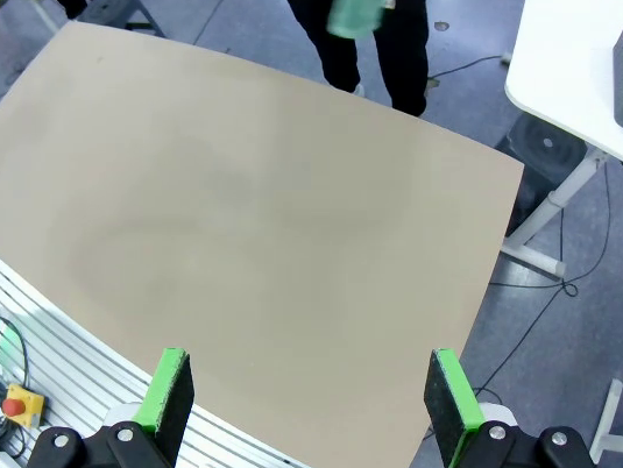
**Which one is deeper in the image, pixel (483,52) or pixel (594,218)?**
Pixel (483,52).

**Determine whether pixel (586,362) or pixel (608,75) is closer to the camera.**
Pixel (608,75).

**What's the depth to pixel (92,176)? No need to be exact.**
29 inches.

